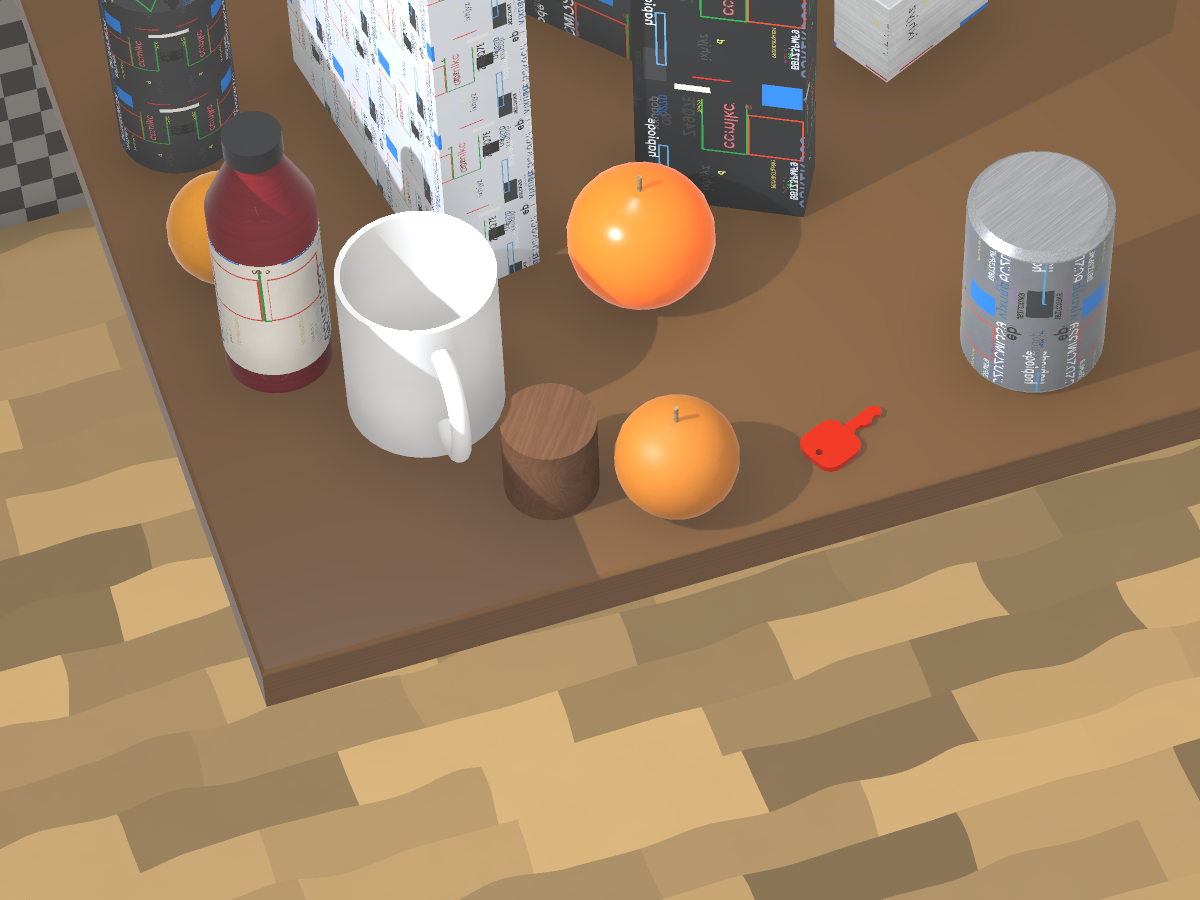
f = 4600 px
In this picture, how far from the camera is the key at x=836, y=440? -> 233 cm
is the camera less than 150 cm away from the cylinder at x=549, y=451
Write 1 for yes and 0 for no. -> 0
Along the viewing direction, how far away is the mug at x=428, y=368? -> 228 cm
